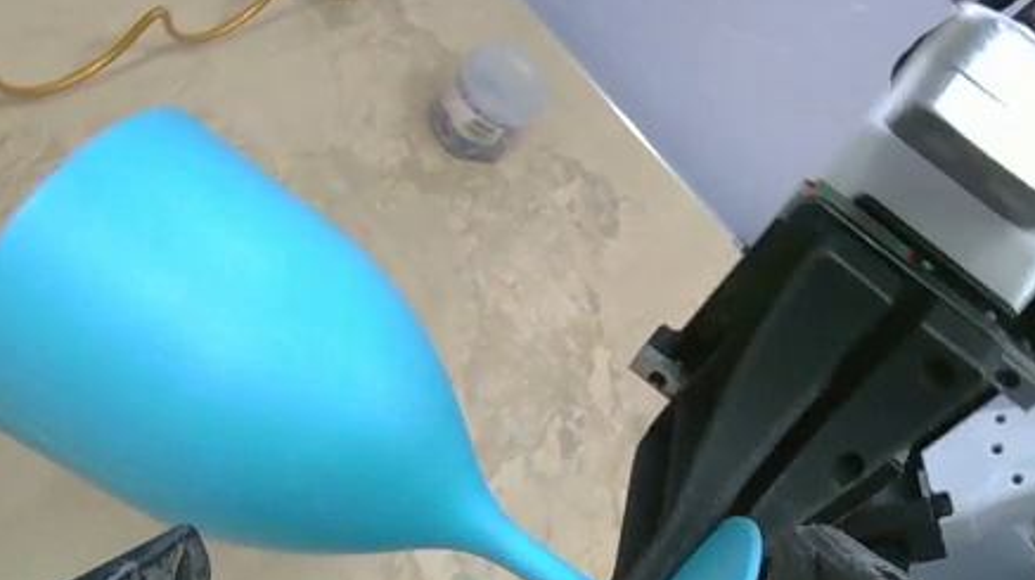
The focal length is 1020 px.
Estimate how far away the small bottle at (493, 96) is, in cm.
65.5
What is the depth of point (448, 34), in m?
0.717
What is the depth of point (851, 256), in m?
0.239
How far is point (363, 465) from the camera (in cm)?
21.4
